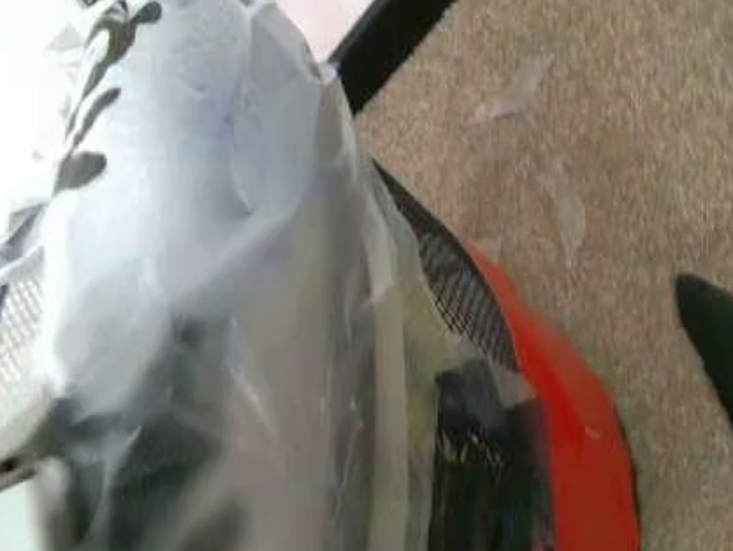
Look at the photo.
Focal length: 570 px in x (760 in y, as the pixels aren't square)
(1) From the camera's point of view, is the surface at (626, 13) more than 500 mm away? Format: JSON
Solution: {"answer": false}
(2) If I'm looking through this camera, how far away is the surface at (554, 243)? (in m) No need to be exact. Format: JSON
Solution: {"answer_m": 0.36}
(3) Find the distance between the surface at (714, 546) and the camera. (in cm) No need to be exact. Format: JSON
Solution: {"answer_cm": 27}
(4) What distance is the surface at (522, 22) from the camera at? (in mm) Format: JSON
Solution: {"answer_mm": 406}
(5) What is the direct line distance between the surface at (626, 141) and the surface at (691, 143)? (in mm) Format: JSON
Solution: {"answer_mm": 37}
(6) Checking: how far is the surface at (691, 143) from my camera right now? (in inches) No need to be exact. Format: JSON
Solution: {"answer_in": 13}
